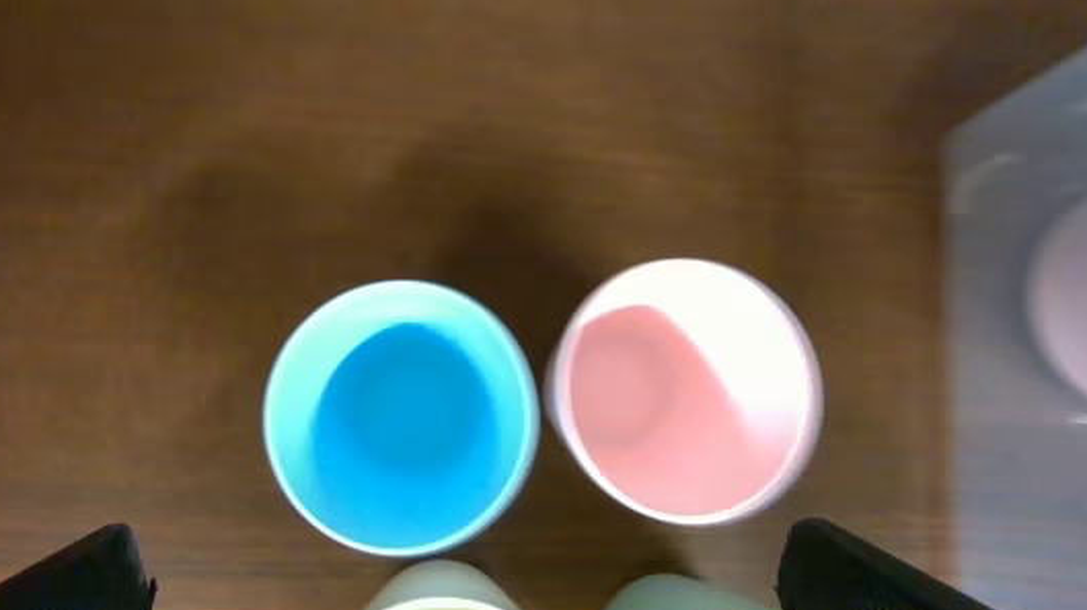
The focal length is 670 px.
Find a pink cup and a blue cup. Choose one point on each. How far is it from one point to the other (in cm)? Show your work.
Pink cup: pixel (685, 405), depth ≈ 27.3 cm
Blue cup: pixel (401, 391), depth ≈ 27.7 cm
Difference across the image ≈ 11.6 cm
Depth difference = 27.7 − 27.3 = 0.4 cm
Straight-line distance = √(difference across the image² + depth difference²) = √(11.6² + 0.4²) = 11.6 cm
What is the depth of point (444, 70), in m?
0.29
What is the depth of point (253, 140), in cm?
28.8
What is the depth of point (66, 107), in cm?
28.6
